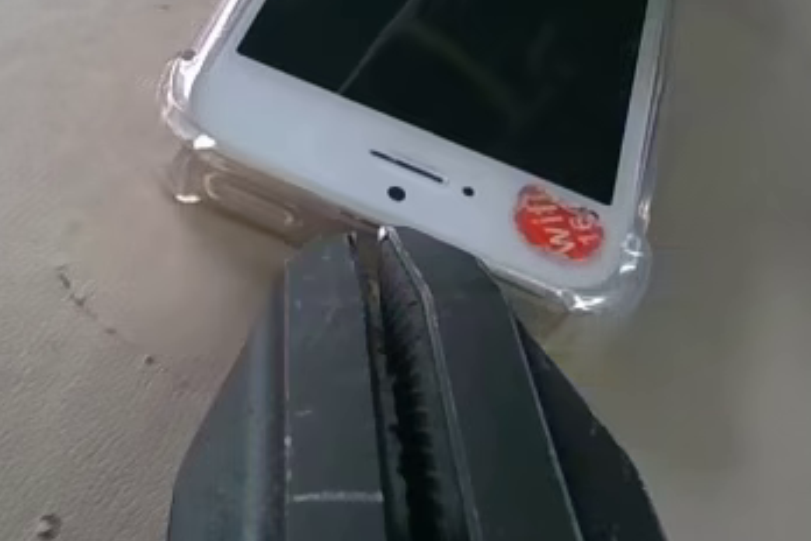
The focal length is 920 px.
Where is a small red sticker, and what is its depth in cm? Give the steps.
Position in the image: (544, 222)
Edge pixels: (514, 208), (599, 247)
Size in pixels = √((599 - 514)² + (247 - 208)²) = 94 px
Physical size ≈ 1.1 cm
Depth = focal length × physical size / size in pixels = 920 × 1.1 / 94 = 10.8 cm
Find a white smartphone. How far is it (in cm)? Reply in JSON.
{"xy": [457, 31], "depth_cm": 12.6}
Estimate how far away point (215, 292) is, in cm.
10.5
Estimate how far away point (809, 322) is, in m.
0.115
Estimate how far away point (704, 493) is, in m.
0.098
